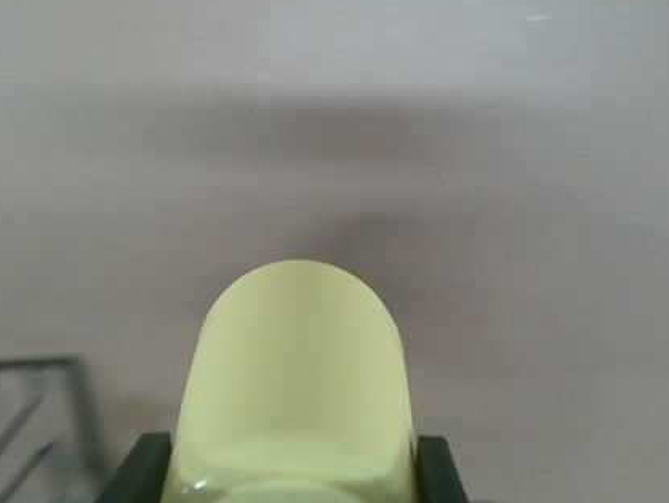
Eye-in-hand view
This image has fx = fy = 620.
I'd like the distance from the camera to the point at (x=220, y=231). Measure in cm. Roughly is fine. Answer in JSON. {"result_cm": 34}
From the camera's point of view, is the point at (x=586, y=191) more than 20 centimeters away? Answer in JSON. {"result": true}
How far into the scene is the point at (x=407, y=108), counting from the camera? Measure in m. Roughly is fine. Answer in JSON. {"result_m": 0.32}
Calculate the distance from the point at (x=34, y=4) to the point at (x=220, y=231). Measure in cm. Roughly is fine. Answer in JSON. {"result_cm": 15}
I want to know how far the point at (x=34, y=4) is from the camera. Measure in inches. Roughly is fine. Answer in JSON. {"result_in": 12}
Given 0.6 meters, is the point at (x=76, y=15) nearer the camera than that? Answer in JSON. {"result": true}
